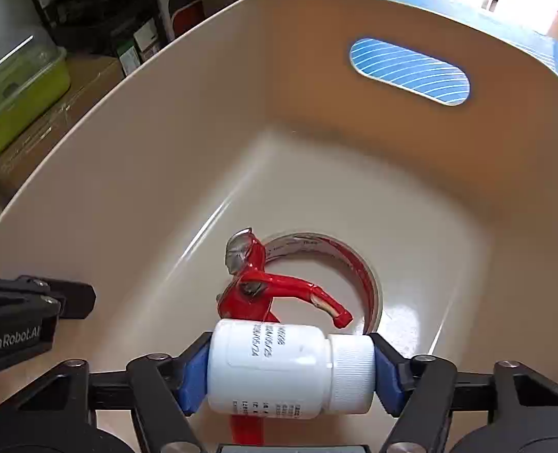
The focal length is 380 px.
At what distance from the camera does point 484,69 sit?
194 millimetres

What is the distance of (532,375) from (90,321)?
0.209 metres

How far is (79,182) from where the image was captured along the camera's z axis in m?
0.161

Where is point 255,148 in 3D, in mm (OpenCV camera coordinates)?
(-18, -59, 285)

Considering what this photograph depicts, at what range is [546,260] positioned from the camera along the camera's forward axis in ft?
0.450

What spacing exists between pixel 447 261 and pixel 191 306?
16.7cm

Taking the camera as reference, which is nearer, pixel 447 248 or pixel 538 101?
pixel 538 101

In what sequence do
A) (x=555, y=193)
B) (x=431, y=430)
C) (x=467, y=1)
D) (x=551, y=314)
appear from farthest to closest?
(x=467, y=1), (x=555, y=193), (x=551, y=314), (x=431, y=430)

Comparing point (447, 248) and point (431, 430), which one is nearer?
point (431, 430)

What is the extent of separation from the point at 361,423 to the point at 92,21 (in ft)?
3.460

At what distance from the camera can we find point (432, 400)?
70 millimetres

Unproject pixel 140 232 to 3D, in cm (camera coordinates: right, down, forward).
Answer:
(-8.2, 0.3, 21.4)

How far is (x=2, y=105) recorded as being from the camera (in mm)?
632

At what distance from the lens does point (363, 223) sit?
25.3 centimetres

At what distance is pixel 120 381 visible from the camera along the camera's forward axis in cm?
8.3

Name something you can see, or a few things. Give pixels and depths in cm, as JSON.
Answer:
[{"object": "beige bin", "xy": [175, 139], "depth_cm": 21.2}, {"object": "tape roll", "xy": [349, 263], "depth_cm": 23.3}, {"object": "white bottle", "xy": [282, 372], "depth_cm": 11.0}]

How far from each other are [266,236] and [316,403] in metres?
0.153

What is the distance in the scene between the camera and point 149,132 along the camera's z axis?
0.629 ft
